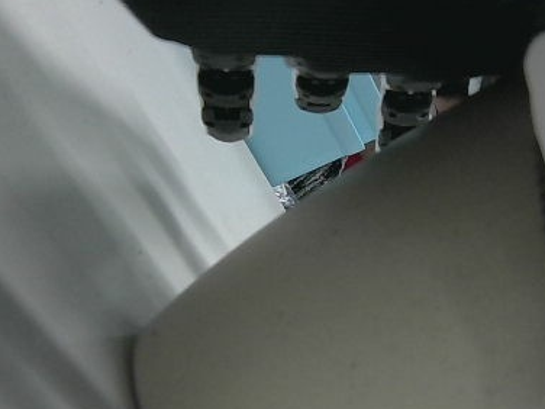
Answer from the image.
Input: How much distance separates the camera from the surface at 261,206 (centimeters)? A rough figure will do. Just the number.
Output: 47
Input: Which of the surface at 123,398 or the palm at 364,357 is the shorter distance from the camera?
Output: palm at 364,357
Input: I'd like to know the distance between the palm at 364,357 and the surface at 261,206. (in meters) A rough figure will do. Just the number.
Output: 0.36
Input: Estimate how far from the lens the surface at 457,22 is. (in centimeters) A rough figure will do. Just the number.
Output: 9
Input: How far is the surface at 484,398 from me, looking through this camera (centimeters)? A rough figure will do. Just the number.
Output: 11
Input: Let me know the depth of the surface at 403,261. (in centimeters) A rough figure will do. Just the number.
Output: 11
